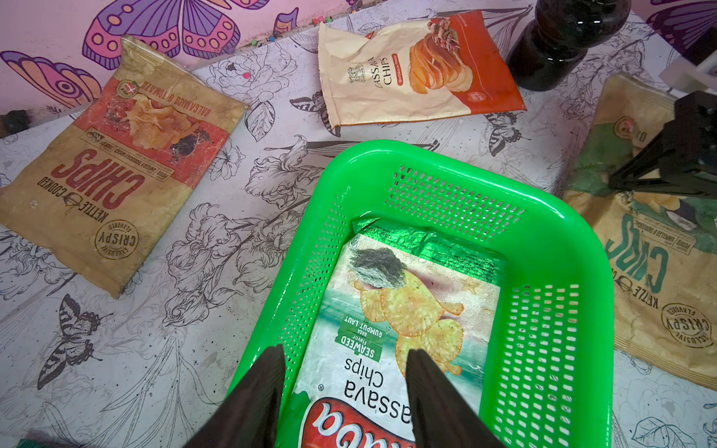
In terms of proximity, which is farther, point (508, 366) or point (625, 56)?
point (625, 56)

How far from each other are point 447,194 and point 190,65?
44.2 centimetres

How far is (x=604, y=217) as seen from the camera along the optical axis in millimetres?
301

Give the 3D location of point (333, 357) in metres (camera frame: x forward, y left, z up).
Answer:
(0.261, 0.014, -0.134)

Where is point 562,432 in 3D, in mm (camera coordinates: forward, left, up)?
(197, -169, -156)

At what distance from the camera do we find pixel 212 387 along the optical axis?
0.897 feet

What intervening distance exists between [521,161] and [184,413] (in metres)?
0.508

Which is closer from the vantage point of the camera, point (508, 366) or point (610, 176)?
point (508, 366)

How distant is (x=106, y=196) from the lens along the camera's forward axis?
0.318m

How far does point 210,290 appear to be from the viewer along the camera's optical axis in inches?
11.98

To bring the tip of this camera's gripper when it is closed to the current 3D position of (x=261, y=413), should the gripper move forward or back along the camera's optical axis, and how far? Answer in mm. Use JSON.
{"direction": "back", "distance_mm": 18}

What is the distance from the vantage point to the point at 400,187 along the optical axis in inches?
10.41

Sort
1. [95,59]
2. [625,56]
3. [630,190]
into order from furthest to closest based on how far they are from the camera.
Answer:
[625,56] → [95,59] → [630,190]

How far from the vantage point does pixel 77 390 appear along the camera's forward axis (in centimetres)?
27.2

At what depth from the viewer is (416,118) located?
0.353 m

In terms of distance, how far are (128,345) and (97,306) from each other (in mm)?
63

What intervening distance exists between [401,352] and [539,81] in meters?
0.405

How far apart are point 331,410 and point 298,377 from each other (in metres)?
0.042

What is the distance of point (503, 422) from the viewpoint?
240mm

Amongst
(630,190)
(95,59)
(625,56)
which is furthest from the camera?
(625,56)

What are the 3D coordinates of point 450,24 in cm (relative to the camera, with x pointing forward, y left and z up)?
(39.5, -16.4, 28.8)

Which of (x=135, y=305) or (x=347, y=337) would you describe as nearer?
(x=347, y=337)

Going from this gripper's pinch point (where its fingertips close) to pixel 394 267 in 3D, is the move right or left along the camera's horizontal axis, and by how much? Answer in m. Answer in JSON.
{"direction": "right", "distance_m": 0.056}

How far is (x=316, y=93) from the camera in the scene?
389mm

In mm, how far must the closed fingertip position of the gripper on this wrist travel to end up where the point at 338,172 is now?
173

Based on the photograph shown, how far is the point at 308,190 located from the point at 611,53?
0.545m

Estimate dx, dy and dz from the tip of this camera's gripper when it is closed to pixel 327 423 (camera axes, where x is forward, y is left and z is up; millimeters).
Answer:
(144, 18, -132)
